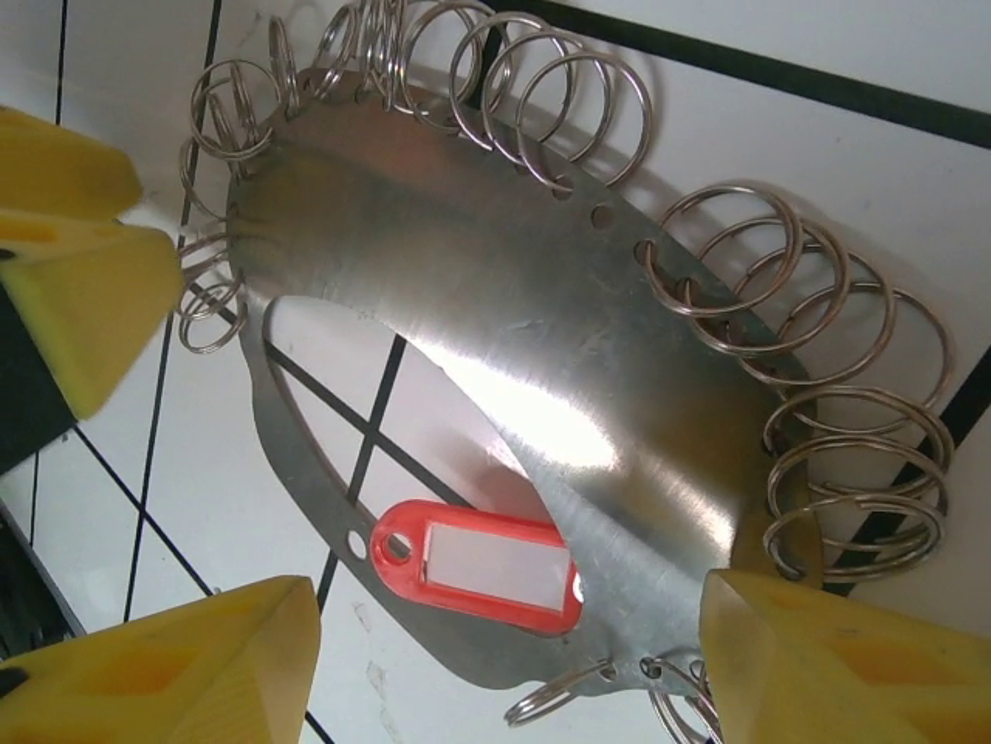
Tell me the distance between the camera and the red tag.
Roughly 131 millimetres.
